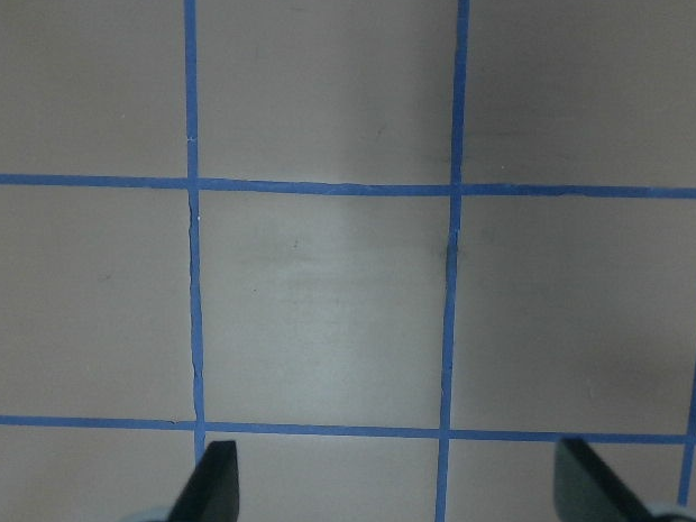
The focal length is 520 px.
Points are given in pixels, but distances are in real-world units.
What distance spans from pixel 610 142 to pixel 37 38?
522 millimetres

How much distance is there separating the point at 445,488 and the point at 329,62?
1.389 ft

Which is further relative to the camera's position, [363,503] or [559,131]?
[363,503]

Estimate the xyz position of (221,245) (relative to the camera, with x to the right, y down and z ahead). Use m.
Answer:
(-0.118, -0.015, 0.489)

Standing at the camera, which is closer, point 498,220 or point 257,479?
point 498,220

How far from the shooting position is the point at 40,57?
1.538 ft

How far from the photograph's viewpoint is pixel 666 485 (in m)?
0.509

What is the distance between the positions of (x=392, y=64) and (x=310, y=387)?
31.1 cm

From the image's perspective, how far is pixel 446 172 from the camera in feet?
1.548

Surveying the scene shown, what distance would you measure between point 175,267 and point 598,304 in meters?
0.400

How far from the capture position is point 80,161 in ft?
1.579

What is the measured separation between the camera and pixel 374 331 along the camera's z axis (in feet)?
1.626

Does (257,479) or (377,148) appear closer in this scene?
(377,148)

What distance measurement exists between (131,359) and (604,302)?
0.456 m

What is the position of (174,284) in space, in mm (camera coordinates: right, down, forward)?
(-165, 22, 495)

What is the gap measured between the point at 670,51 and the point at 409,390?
38.6cm

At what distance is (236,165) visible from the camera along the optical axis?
477 mm

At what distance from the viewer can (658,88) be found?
17.91 inches

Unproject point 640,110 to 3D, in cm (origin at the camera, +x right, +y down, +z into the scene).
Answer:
(26.0, -13.4, 45.8)

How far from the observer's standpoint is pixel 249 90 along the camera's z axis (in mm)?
467

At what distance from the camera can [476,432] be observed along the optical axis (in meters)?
0.507
